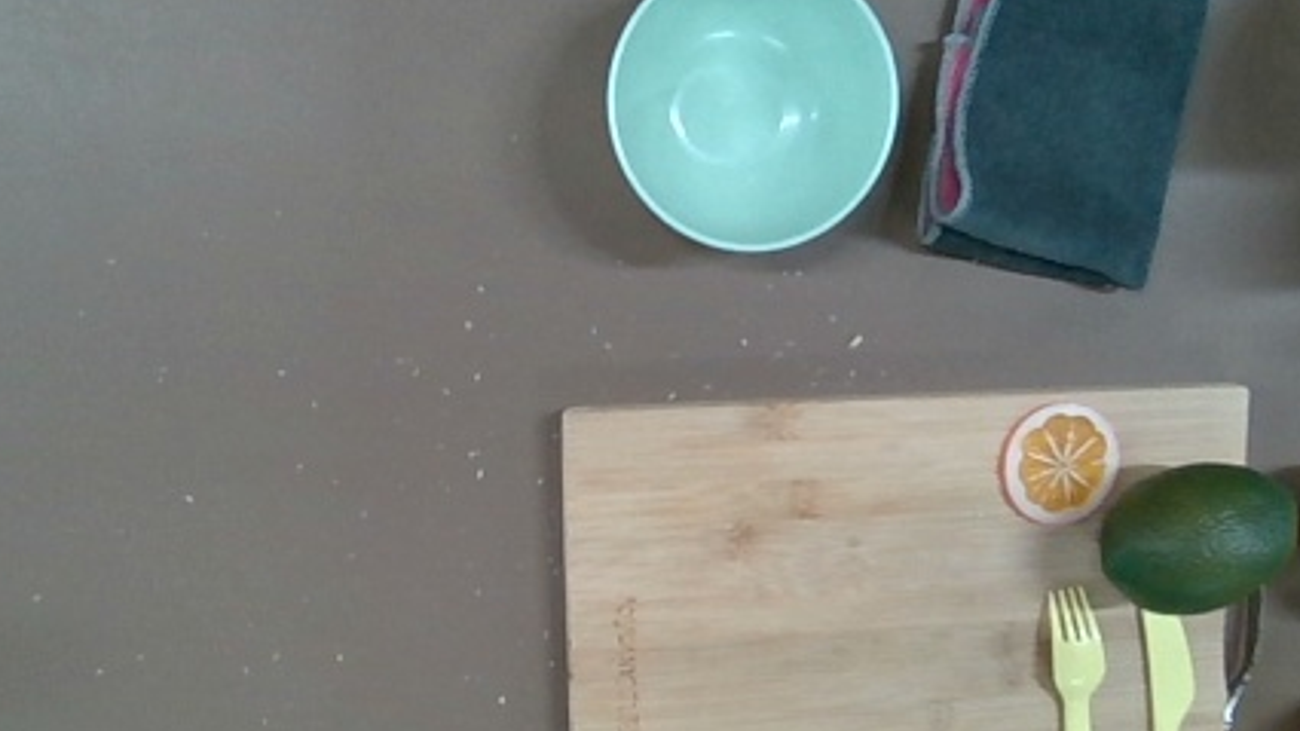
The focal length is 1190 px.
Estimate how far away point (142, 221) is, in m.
0.516
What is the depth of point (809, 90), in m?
0.509
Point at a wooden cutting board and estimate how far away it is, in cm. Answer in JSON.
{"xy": [809, 582], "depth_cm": 55.4}
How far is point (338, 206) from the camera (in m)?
0.523
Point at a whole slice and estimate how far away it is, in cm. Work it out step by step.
Location: (1059, 454)
Edges: (1059, 405), (1059, 524)
Apparent size = 524 − 405 = 119 px
Actual size ≈ 5.7 cm
Distance from the camera = focal length × actual size / apparent size = 1190 × 5.7 / 119 = 57.0 cm
